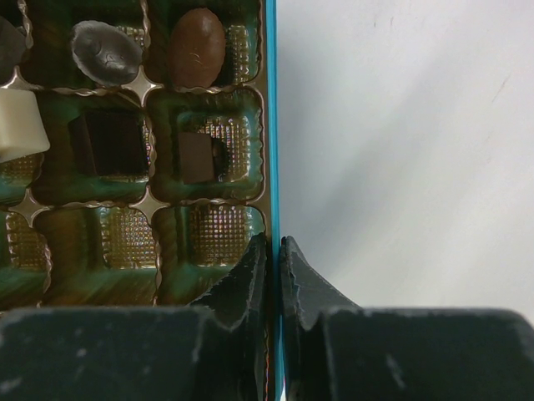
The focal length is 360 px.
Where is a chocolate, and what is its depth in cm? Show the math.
Location: (197, 39)
Edge pixels: (169, 46), (224, 50)
Size in pixels = sqrt((224 - 169)^2 + (50 - 46)^2) = 55 px
True size: about 2.5 cm
Depth = focal length * true size / size in pixels = 360 * 2.5 / 55 = 16.4 cm
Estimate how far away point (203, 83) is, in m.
0.161
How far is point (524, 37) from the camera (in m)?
0.236
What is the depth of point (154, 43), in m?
0.159
